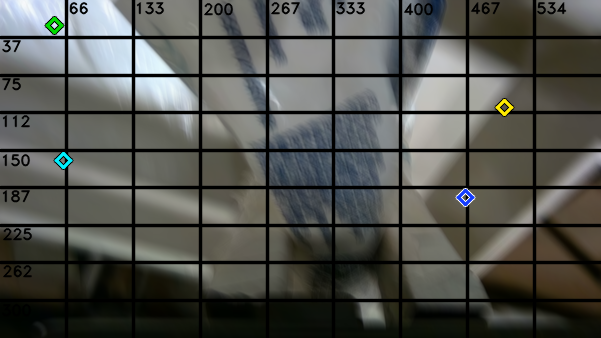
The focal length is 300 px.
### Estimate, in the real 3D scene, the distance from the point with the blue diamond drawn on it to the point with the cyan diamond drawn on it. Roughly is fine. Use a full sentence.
The real-world distance between the point with the blue diamond drawn on it and the point with the cyan diamond drawn on it is approximately 423 millimeters.

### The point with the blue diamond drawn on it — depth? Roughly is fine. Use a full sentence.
The camera depth at the point with the blue diamond drawn on it is 365 millimeters.

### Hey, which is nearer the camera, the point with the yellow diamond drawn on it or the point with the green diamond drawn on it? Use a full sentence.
Of the point with the yellow diamond drawn on it and the point with the green diamond drawn on it, nearest the camera position is the point with the green diamond drawn on it.

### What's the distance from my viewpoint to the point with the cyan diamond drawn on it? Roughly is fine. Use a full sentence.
Judging by eye, the point with the cyan diamond drawn on it is 265 millimeters from the camera.

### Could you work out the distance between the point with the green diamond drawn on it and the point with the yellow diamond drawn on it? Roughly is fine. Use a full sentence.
Measured in 3D, the distance from the point with the green diamond drawn on it to the point with the yellow diamond drawn on it is 492 millimeters.

